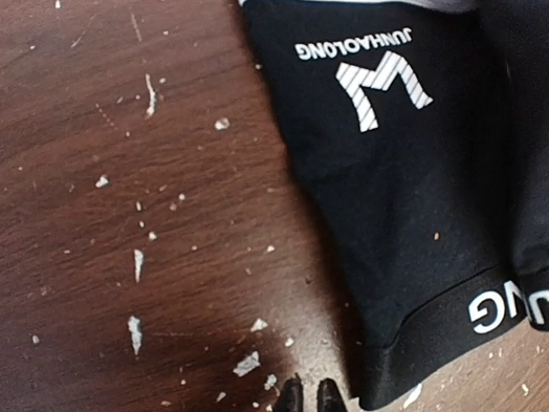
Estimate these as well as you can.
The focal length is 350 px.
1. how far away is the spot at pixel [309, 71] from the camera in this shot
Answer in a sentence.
That's 12.4 cm.
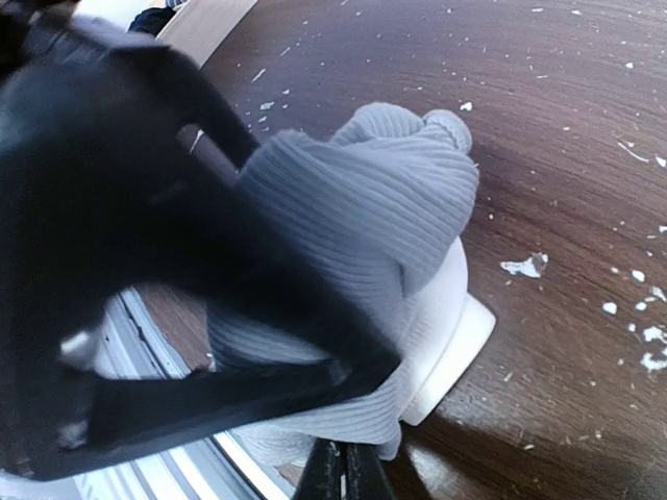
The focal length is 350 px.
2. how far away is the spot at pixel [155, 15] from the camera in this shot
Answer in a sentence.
That's 24.7 cm.
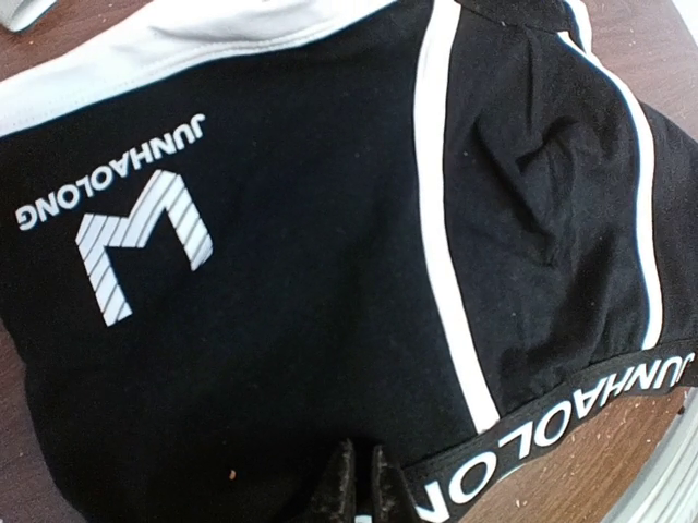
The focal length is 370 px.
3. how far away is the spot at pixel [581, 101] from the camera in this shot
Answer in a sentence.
That's 14.8 cm.
